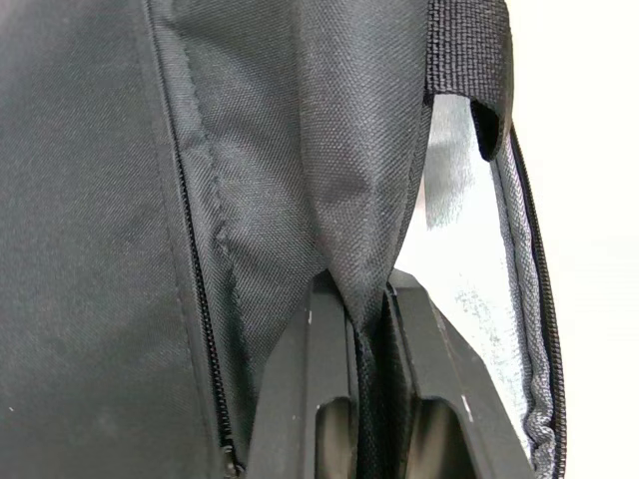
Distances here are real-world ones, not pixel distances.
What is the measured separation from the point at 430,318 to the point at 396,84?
0.044 metres

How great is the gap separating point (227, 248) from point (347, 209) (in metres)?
0.039

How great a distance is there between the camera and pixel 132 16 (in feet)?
0.383

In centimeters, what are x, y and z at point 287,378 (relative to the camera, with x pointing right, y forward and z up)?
(-0.5, 6.3, -2.2)

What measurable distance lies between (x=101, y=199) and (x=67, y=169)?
0.71 inches

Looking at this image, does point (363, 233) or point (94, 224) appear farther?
point (94, 224)

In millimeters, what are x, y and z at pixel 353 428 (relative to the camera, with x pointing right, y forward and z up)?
(5, 62, -30)

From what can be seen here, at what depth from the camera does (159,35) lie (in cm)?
11.0

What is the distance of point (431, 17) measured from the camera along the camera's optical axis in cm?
7.9

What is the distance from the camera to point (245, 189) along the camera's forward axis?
0.335 ft

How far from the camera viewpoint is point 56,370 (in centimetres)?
11.5

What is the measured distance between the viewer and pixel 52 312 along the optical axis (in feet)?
0.385

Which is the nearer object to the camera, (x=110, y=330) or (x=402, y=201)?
(x=402, y=201)

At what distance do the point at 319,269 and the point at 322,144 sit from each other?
30 millimetres

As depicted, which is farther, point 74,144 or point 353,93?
point 74,144

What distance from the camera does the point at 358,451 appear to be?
0.237ft

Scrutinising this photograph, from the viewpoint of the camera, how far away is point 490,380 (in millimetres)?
62

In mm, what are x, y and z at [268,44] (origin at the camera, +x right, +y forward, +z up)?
(-14, 103, 51)

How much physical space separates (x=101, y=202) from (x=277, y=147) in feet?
0.185

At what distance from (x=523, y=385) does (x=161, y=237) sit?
0.340 ft

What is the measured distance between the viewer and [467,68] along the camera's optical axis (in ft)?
0.261
